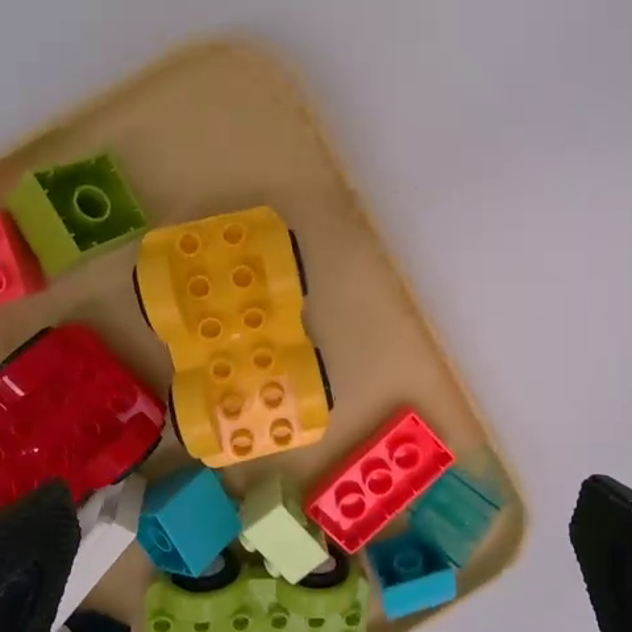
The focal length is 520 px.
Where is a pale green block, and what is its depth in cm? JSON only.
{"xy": [283, 526], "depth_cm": 20.5}
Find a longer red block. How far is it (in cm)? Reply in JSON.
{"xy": [379, 481], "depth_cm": 22.8}
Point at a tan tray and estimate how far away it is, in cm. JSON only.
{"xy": [221, 119], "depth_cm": 20.2}
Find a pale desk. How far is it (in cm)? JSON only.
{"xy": [591, 263], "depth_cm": 24.0}
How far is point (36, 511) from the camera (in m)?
0.08
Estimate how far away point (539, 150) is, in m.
0.23
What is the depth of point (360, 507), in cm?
22.7
